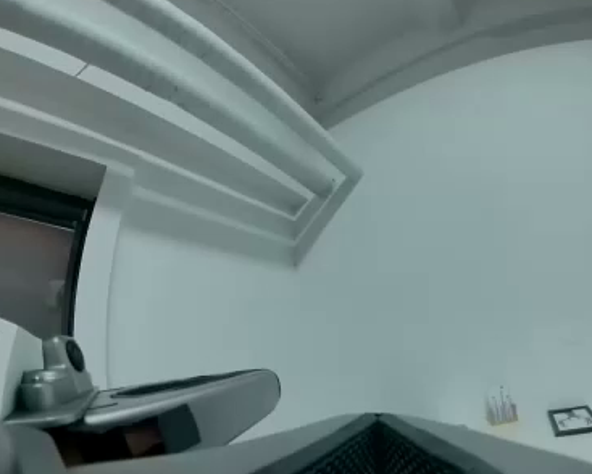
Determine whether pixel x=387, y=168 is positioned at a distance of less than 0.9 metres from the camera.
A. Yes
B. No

B. No

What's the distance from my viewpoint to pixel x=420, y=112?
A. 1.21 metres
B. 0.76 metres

A. 1.21 metres

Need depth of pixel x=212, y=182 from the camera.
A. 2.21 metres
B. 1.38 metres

B. 1.38 metres

